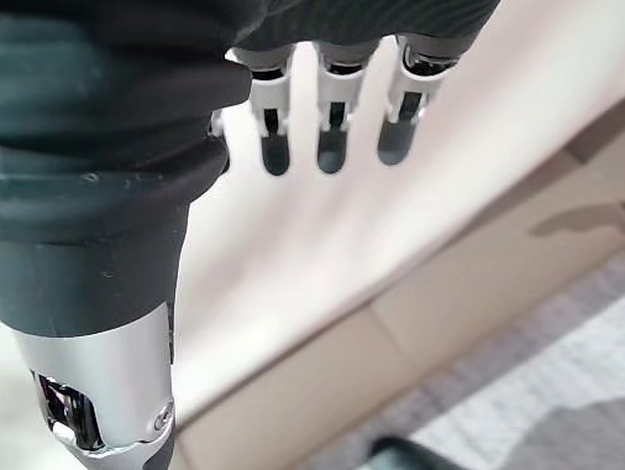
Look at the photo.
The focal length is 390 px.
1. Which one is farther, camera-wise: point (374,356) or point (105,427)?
Point (374,356).
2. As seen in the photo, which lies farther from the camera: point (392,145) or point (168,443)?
Point (392,145).
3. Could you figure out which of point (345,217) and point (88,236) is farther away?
Point (345,217).
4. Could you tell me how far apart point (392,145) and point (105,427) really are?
Approx. 14.7 centimetres.
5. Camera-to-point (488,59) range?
Approx. 27.3 centimetres.
